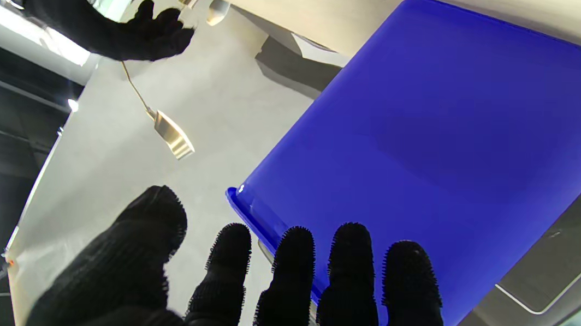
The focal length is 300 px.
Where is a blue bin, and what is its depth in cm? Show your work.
Location: (447, 146)
Edges: (344, 68), (533, 243)
Size in pixels = √((533 − 344)² + (243 − 68)²) = 258 px
Actual size ≈ 19.7 cm
Depth = focal length × actual size ÷ size in pixels = 300 × 19.7 ÷ 258 = 22.9 cm
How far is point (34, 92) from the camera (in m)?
4.986
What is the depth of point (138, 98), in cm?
89.6
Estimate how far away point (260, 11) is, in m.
0.595
